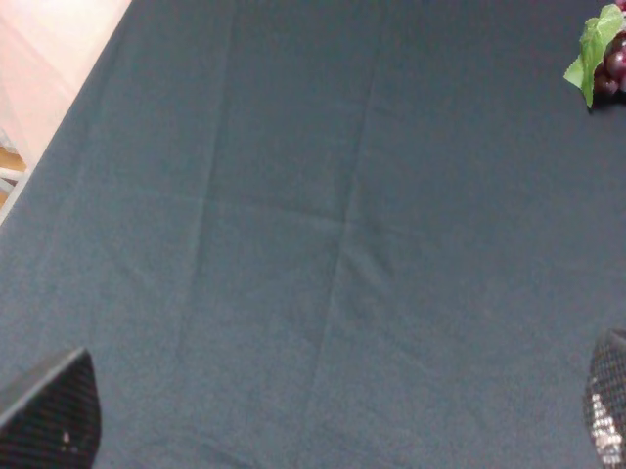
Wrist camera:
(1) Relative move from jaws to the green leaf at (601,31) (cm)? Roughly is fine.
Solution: 22 centimeters to the right, 4 centimeters up and 38 centimeters forward
